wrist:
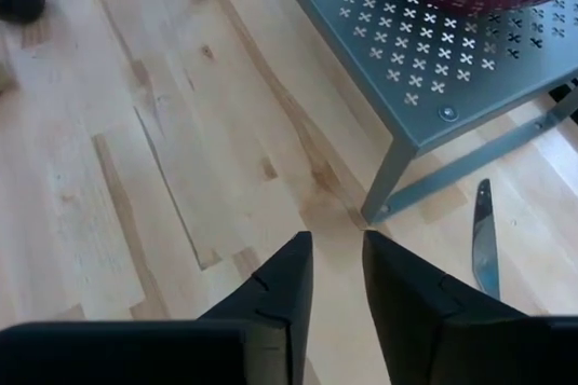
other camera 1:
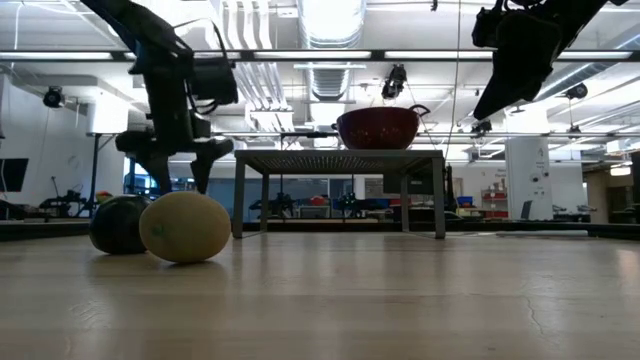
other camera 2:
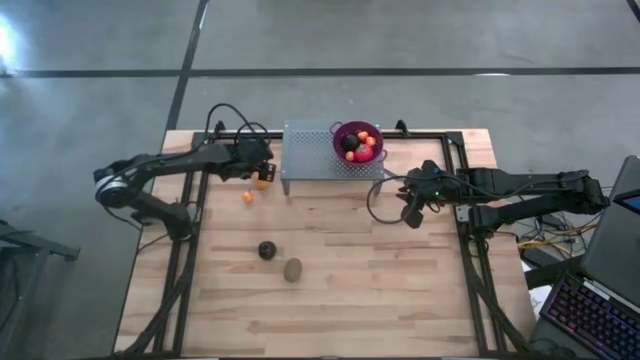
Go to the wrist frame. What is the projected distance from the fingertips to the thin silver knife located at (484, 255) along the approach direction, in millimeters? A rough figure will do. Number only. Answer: 147
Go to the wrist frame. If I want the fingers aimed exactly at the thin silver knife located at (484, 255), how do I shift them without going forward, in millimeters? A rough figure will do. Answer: right 126, down 90
